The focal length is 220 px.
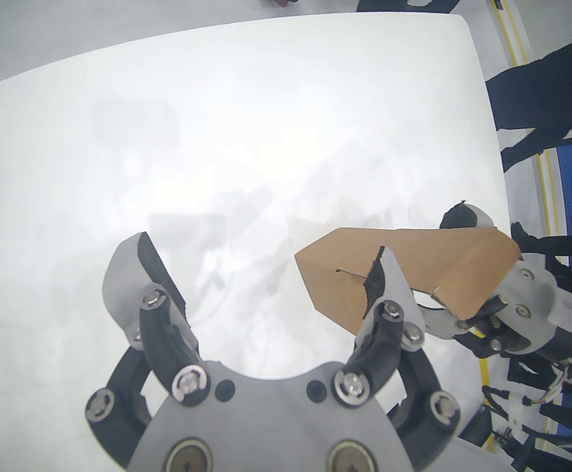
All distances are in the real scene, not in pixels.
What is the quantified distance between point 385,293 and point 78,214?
0.747ft

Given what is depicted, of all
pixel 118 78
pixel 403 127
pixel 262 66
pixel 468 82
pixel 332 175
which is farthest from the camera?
pixel 468 82

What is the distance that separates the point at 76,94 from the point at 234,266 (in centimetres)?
20.0

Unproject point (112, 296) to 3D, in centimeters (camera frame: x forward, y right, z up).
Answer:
(8.5, -6.6, -2.3)

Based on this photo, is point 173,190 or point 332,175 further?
point 332,175

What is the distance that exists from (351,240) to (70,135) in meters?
0.27

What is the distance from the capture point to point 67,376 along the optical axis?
0.561 feet

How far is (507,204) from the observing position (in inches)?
18.15

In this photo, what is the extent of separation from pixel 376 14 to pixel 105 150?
15.19 inches

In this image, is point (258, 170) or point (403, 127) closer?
point (258, 170)

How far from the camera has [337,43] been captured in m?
0.25

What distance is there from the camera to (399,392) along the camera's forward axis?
1.172 ft

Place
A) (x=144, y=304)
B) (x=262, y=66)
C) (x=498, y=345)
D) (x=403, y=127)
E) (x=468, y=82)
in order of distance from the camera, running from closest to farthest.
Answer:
(x=144, y=304)
(x=498, y=345)
(x=262, y=66)
(x=403, y=127)
(x=468, y=82)

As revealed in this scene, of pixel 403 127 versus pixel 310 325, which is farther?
pixel 403 127

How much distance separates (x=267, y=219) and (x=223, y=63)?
160mm

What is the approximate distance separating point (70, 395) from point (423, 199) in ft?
1.64

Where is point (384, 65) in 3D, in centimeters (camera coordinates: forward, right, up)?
(28.6, 15.7, 24.6)

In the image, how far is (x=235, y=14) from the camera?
2.558 ft

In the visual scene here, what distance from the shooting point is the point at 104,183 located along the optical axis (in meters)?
0.17

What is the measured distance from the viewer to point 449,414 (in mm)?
58

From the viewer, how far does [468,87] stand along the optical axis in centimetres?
37.3

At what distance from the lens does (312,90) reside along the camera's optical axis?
0.24 metres

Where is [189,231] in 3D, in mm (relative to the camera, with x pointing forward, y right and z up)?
(206, -81, 8)
